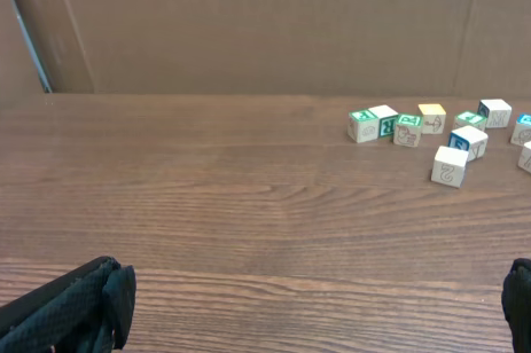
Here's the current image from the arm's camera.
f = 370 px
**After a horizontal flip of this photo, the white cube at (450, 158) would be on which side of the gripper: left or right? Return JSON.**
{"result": "left"}

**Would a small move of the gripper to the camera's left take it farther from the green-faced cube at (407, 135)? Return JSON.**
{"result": "yes"}

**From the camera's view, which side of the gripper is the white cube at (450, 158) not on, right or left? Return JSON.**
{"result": "left"}

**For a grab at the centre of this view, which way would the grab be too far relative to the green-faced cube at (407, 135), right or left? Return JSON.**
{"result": "left"}

